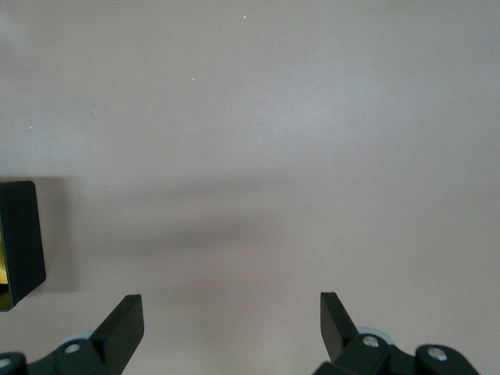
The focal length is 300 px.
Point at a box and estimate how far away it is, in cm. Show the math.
Location: (19, 242)
Endpoints: (23, 180), (23, 298)
Apparent span = 298 − 180 = 118 px
Physical span ≈ 23.2 cm
Depth = focal length × physical span ÷ apparent span = 300 × 23.2 ÷ 118 = 59.0 cm
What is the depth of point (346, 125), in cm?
57.9
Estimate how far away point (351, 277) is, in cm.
62.7
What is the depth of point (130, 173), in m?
0.613
